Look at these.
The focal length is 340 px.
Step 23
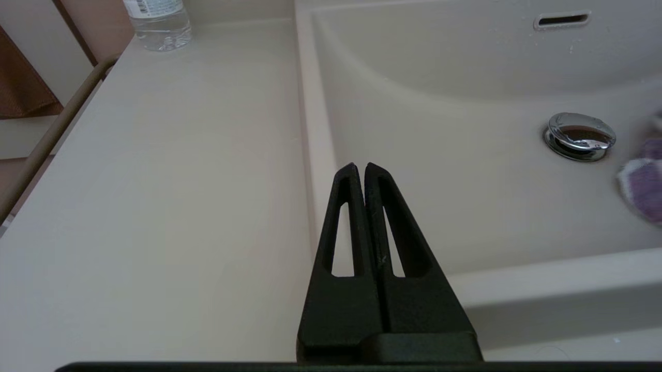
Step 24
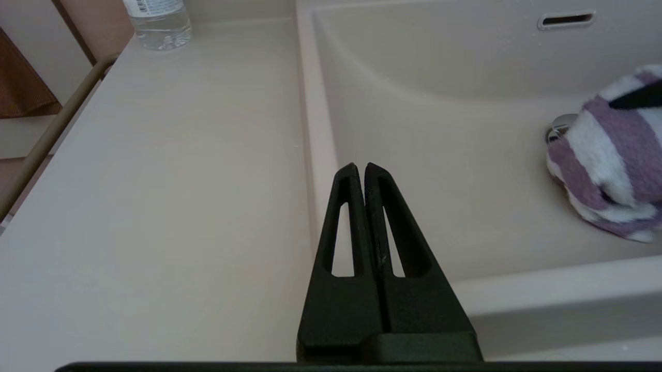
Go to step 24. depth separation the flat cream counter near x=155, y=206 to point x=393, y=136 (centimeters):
10.6
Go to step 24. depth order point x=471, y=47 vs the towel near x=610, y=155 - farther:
point x=471, y=47
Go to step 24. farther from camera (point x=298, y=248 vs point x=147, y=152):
point x=147, y=152
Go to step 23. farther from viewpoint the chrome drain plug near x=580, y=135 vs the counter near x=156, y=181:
chrome drain plug
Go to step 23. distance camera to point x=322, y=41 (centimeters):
35.7
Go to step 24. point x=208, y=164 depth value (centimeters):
29.4
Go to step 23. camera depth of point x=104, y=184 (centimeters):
28.6
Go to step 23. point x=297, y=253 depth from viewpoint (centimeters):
23.7
